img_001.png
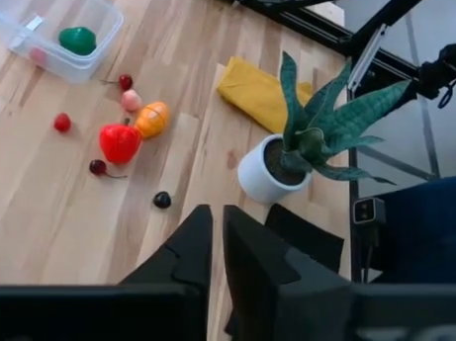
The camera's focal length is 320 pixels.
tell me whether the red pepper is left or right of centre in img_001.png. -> Left
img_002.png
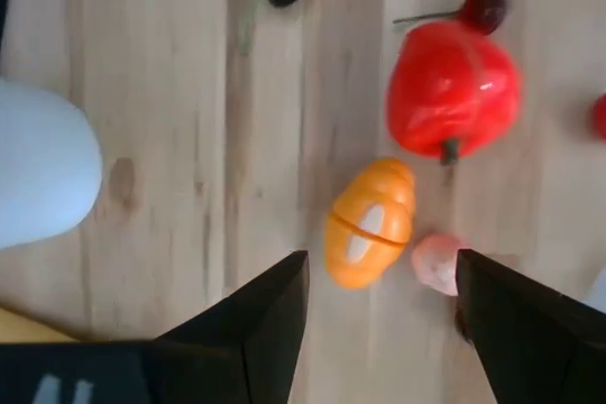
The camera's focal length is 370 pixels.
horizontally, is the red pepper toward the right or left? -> Right
